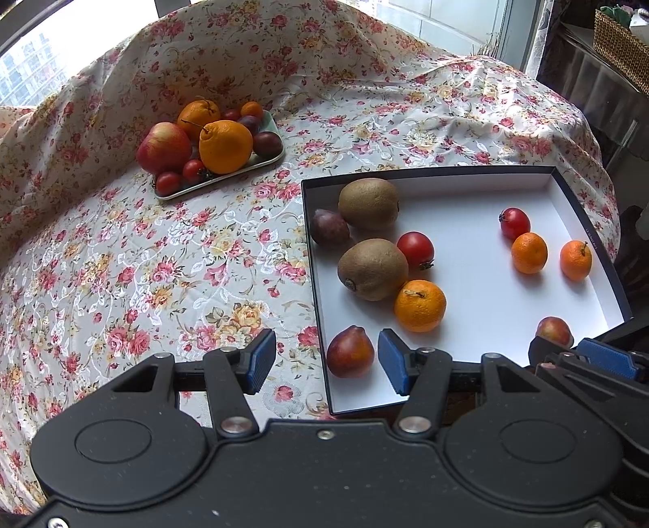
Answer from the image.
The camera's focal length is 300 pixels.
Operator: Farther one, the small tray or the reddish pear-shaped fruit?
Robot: The small tray.
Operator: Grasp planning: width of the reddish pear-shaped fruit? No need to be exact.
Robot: 37 millimetres.
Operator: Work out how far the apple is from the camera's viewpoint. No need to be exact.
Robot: 321 millimetres.
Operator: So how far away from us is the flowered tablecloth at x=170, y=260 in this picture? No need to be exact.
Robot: 299 millimetres.
